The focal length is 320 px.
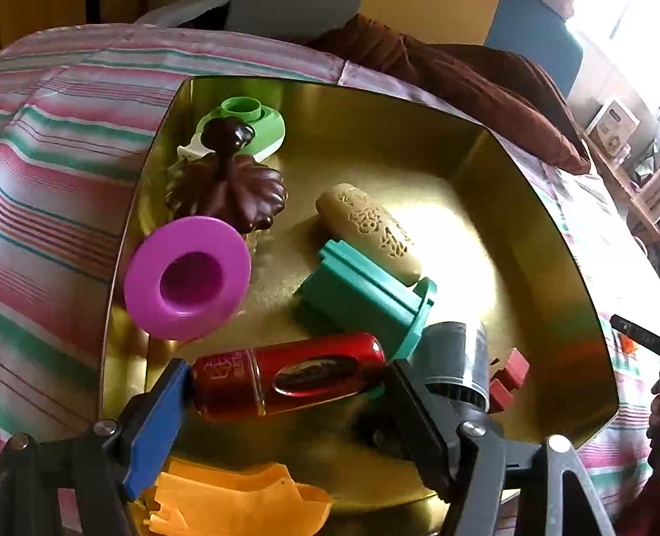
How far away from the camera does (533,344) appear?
0.688 ft

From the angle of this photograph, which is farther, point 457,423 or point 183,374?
point 183,374

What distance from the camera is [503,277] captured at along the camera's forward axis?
0.782ft

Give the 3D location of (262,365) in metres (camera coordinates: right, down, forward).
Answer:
(-0.021, 0.032, 0.100)

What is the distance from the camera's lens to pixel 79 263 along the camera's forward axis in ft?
0.480

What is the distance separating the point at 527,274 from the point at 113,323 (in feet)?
0.924

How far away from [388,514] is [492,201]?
26.6 centimetres

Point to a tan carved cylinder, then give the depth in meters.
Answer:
(369,234), 0.173 meters

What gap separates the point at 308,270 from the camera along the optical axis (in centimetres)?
18.9

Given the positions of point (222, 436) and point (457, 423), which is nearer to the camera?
point (457, 423)

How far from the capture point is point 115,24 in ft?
1.213

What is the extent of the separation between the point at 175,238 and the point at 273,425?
0.312ft

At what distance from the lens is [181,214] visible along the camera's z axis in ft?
0.461

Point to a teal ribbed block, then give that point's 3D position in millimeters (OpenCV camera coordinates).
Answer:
(367, 302), at (17, 15, 143)

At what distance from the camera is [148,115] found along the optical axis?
23.2 cm

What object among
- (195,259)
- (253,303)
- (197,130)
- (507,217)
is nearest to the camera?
(195,259)

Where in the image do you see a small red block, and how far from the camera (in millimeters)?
(509, 378), 145 millimeters

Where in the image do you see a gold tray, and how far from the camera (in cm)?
(559,244), 20.5 cm

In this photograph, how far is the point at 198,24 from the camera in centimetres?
74.0

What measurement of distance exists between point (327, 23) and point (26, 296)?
3.152ft

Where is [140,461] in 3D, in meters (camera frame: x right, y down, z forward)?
(-0.044, 0.047, 0.058)

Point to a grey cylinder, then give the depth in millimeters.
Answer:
[453,365], 128 millimeters

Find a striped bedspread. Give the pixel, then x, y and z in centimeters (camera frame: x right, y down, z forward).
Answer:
(32, 181), at (-22.4, -7.0, 16.3)
